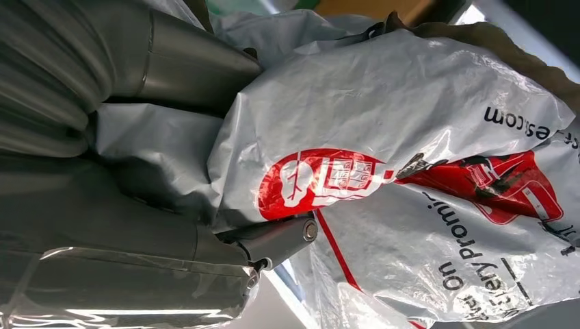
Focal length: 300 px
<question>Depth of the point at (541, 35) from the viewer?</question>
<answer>About 25.0 cm.</answer>
